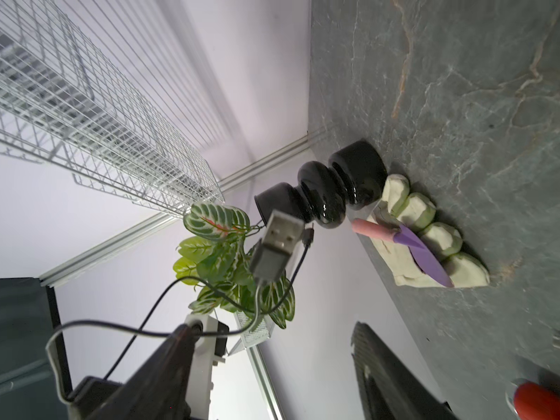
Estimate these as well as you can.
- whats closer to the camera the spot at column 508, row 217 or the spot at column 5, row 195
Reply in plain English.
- Of the spot at column 5, row 195 and the spot at column 508, row 217, the one nearer the lens is the spot at column 508, row 217.
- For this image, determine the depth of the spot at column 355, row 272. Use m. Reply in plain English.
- Along the camera's viewing axis, the spot at column 355, row 272 is 0.646 metres out.
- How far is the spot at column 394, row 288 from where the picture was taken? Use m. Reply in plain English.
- The depth of the spot at column 394, row 288 is 0.528 metres.
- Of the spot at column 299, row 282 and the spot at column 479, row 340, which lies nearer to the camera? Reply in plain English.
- Comparing the spot at column 299, row 282 with the spot at column 479, row 340, the nearer to the camera is the spot at column 479, row 340.
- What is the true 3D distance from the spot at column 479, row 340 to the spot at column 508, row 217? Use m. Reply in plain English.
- Between the spot at column 479, row 340 and the spot at column 508, row 217, the distance is 0.198 metres.
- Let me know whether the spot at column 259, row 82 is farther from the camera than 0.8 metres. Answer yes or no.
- no
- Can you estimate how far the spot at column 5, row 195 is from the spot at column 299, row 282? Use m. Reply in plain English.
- Straight-line distance, the spot at column 299, row 282 to the spot at column 5, row 195: 0.652 metres.
